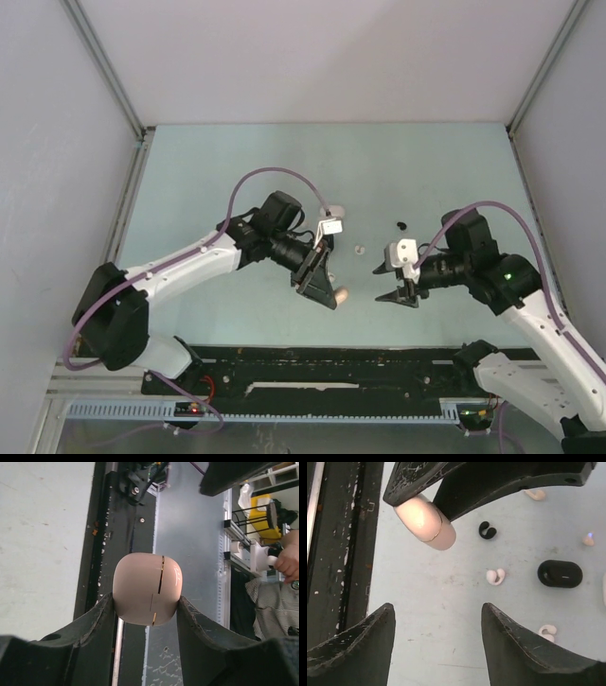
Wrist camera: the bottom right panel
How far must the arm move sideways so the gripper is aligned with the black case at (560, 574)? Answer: Right 170 mm.
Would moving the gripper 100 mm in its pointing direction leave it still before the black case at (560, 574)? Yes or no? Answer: Yes.
